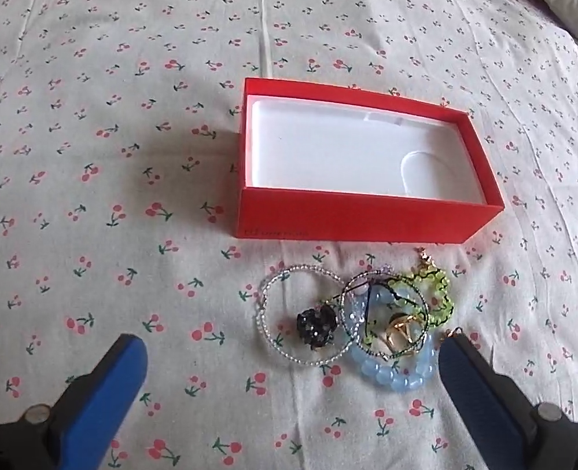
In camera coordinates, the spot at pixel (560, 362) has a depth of 21.4 centimeters.
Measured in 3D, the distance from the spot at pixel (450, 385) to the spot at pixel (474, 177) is 19.2 centimeters.
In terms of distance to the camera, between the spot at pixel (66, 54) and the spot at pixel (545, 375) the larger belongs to the spot at pixel (66, 54).
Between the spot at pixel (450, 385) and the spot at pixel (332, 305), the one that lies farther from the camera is the spot at pixel (332, 305).
